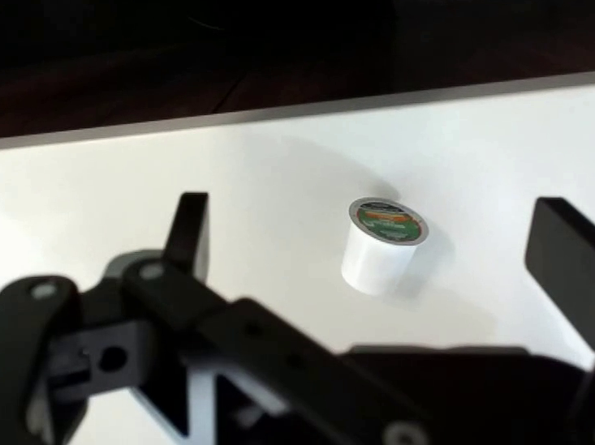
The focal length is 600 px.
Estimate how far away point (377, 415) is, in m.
0.072
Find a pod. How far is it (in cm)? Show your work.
Location: (381, 254)
Edges: (379, 296), (391, 201)
Apparent size = √((391 − 379)² + (296 − 201)²) = 96 px
Physical size ≈ 6.0 cm
Distance = focal length × physical size / apparent size = 600 × 6.0 / 96 = 37.5 cm
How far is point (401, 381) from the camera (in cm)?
8.9
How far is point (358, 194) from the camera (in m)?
0.386
